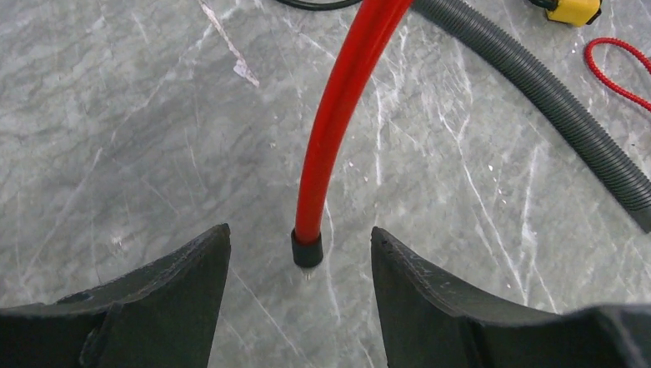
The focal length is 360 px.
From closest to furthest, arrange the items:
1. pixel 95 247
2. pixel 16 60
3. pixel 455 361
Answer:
pixel 455 361, pixel 95 247, pixel 16 60

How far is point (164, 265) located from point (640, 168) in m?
0.420

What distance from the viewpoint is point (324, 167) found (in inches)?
6.04

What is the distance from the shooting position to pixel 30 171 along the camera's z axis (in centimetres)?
22.4

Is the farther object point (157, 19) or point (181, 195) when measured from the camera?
point (157, 19)

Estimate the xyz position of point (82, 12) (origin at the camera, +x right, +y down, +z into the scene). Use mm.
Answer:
(-181, -128, 262)

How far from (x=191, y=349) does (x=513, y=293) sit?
0.840ft

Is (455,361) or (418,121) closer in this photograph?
(455,361)

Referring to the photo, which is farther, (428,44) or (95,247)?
(428,44)

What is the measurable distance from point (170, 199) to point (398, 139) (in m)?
0.177

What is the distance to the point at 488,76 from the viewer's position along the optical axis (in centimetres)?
33.2

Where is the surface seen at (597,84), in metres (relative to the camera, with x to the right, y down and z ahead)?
(0.268, -0.098, 0.361)

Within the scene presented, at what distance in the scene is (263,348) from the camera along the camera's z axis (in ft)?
0.741

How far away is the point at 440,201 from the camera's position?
0.934ft

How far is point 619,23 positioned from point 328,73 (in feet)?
1.108

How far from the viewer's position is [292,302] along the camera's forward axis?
23.8cm

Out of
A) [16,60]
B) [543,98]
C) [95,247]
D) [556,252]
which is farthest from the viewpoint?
[543,98]

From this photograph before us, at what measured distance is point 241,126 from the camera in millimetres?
265

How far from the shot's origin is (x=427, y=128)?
301 mm

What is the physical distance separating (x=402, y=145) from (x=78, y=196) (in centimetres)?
23.4

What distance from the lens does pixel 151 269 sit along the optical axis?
9.4 cm

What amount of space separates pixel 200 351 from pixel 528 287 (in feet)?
0.864

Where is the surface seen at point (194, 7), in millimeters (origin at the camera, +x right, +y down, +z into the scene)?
(-104, -140, 284)
